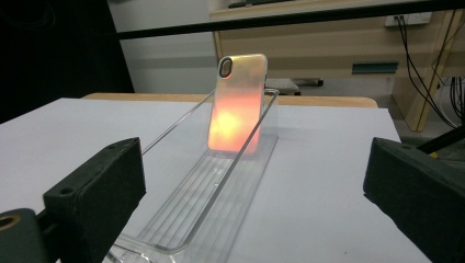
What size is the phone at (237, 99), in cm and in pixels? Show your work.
Physical size ≈ 14.2 cm
Edge pixels: (230, 151), (244, 55)
Size in pixels = √((244 − 230)² + (151 − 55)²) = 97 px
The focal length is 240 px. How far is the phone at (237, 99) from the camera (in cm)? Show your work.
Depth = focal length × physical size ÷ size in pixels = 240 × 14.2 ÷ 97 = 35.1 cm
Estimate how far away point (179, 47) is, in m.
1.573
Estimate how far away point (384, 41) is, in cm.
118.9
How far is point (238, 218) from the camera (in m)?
0.217
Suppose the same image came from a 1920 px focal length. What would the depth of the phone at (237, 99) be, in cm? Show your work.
Depth = focal length × physical size ÷ size in pixels = 1920 × 14.2 ÷ 97 = 281.1 cm
